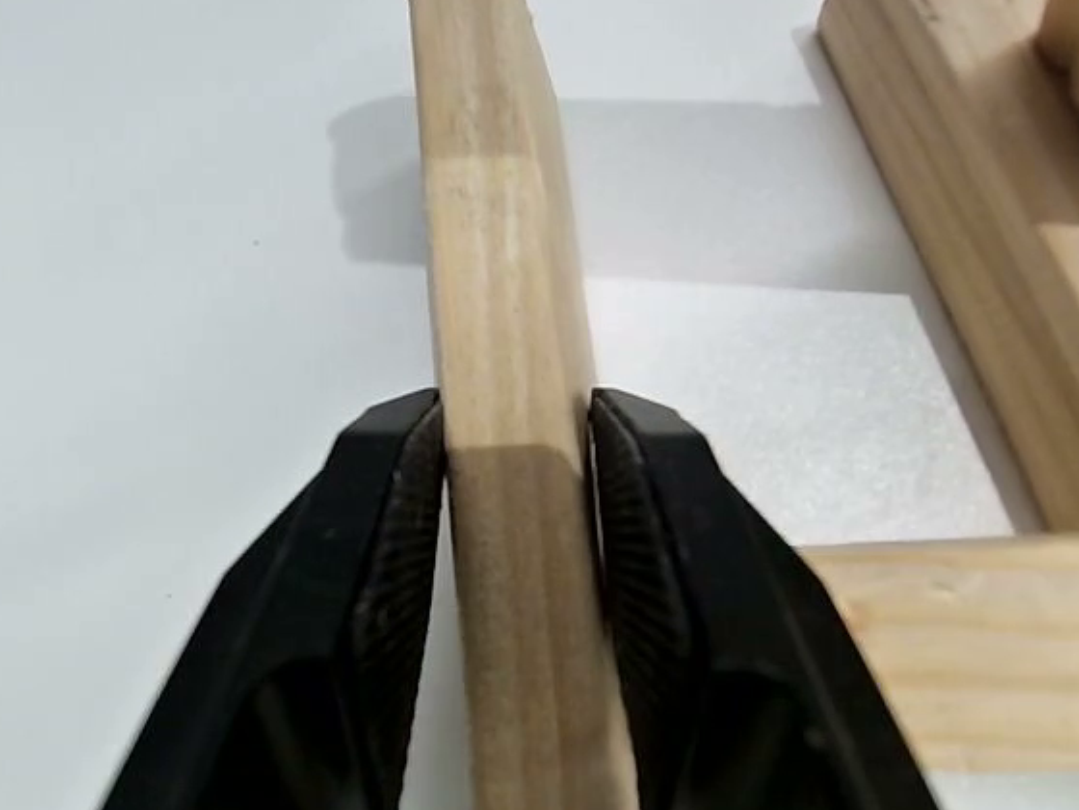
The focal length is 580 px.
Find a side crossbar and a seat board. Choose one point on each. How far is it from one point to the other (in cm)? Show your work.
Side crossbar: at (941, 645), depth ≈ 8.0 cm
Seat board: at (979, 201), depth ≈ 9.8 cm
Gap across the image ≈ 6.9 cm
Depth gap = 9.8 - 8.0 = 1.8 cm
Total distance = √(gap across the image² + depth gap²) = √(6.9² + 1.8²) = 7.1 cm
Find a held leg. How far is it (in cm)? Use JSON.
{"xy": [490, 201], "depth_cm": 9.7}
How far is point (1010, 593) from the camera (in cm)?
8.0
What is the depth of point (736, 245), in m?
0.119
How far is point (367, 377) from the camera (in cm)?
12.6
